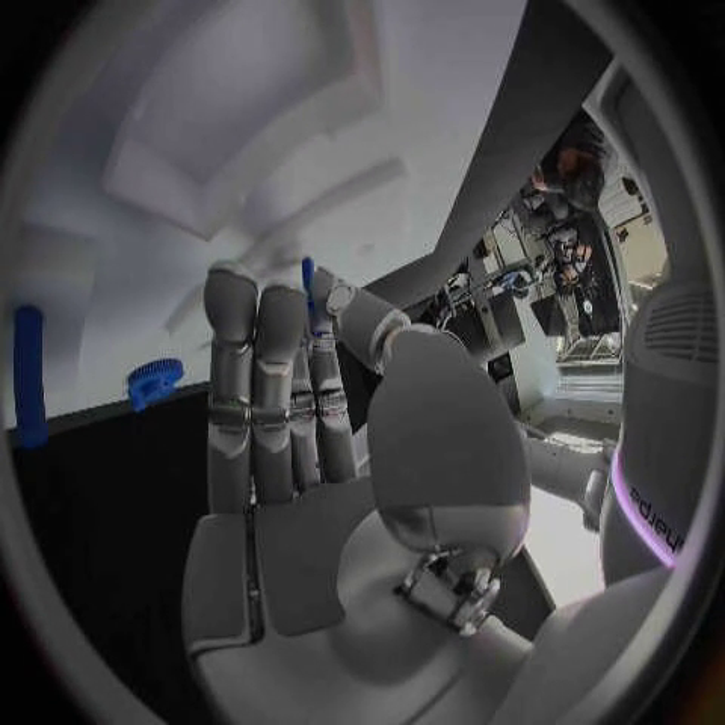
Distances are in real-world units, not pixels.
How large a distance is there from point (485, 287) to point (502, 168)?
4.055ft

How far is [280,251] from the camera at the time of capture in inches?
4.28

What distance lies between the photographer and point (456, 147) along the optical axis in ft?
0.27

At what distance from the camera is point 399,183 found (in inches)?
3.90

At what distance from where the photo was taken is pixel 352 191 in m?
0.09

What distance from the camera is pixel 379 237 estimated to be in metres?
0.15

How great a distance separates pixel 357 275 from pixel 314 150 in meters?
0.14

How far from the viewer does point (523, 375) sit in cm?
289.5

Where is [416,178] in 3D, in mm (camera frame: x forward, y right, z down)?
(100, 34, -87)

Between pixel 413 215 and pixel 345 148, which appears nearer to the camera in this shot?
pixel 345 148

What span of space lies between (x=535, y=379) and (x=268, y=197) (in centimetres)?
411.9

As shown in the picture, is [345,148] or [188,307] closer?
[345,148]

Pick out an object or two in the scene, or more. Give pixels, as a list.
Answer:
- thin blue peg [308,286]
- gear [156,379]
- blue bar [27,396]

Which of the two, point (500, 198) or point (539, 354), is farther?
point (539, 354)

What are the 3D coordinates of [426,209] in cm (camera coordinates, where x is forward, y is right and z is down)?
(13.7, 5.2, -9.5)

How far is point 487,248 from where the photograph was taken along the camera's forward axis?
103.9cm

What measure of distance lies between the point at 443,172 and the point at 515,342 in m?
1.44

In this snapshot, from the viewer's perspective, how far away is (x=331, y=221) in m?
0.10
